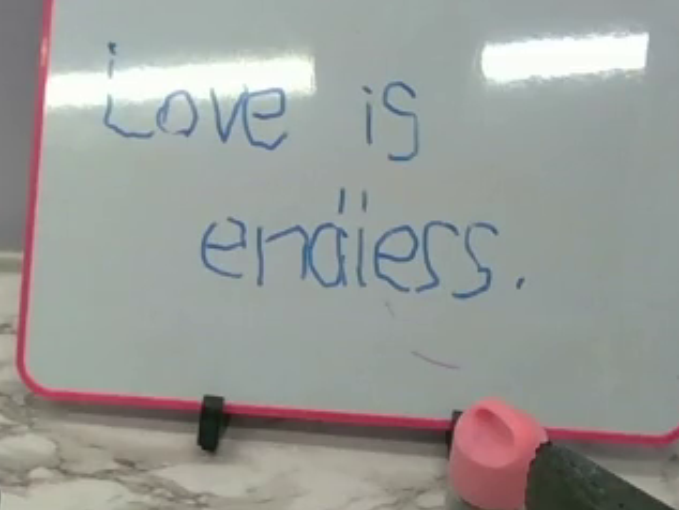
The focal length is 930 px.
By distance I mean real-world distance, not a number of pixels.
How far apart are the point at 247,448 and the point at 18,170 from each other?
0.305 meters

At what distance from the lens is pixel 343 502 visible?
538 mm

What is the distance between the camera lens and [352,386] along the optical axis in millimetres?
562

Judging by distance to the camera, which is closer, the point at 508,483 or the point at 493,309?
the point at 508,483

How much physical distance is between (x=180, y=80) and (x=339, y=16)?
106 mm

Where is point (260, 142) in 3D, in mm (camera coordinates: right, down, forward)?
(-50, -69, 587)

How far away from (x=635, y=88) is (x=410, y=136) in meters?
0.135

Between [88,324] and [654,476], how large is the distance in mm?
361

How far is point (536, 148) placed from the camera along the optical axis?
573mm

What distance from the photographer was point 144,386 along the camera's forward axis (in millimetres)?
572

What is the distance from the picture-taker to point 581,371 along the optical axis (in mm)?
554

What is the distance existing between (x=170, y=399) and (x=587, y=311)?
10.18 inches

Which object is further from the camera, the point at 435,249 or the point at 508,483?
the point at 435,249

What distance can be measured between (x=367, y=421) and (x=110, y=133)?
24.3 cm

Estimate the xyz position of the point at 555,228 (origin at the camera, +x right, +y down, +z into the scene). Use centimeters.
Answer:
(12.8, -1.5, 56.6)

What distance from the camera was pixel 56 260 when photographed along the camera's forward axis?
588 mm

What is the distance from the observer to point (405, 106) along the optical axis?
582 millimetres

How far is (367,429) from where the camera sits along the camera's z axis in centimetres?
59.0

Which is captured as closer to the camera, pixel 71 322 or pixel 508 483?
pixel 508 483

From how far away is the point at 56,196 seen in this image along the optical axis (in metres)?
0.594

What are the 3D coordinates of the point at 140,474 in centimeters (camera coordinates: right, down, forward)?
(-12.2, 13.4, 55.3)
